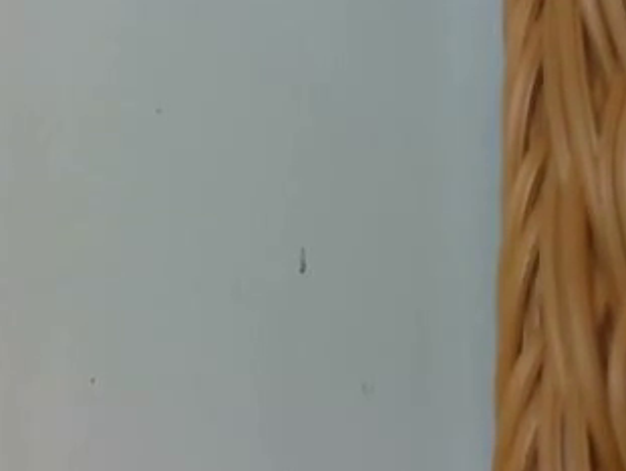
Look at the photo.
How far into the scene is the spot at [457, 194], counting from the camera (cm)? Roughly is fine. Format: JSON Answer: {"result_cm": 36}
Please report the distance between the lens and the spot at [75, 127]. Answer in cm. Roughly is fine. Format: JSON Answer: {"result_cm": 30}
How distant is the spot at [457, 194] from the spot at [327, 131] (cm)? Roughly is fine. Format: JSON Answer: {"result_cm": 5}
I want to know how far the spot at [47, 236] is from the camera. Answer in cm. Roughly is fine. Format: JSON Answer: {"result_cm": 29}
